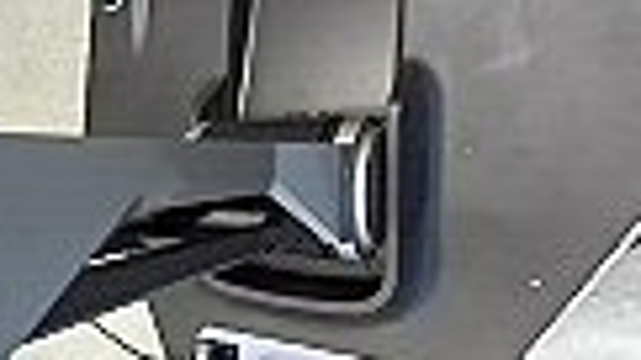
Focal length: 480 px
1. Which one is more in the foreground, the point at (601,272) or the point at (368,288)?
point at (601,272)
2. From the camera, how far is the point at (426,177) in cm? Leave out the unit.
40.3
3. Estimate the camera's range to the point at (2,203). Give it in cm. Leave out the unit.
13.6
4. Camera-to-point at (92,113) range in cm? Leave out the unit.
59.7
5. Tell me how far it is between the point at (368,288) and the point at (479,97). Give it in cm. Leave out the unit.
18.8
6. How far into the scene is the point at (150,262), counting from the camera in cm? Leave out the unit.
20.7
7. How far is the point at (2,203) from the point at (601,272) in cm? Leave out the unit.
37.8
